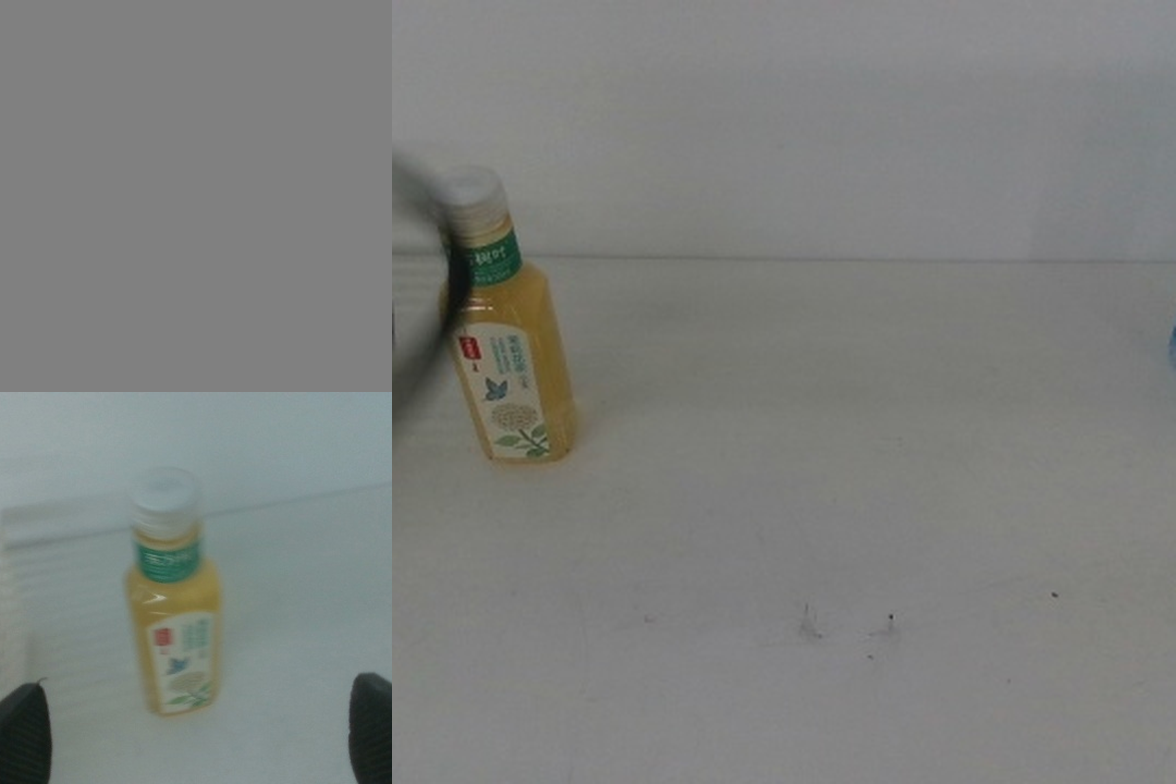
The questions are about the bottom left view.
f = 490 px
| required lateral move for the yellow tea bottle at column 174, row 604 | Left |
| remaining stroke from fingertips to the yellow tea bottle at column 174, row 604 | 6.9 inches |
